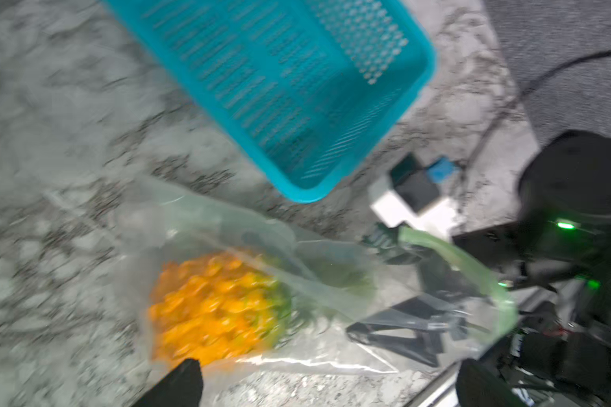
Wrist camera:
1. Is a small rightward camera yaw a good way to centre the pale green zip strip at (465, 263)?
Yes
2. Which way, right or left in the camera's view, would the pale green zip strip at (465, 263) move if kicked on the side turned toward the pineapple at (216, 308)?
Right
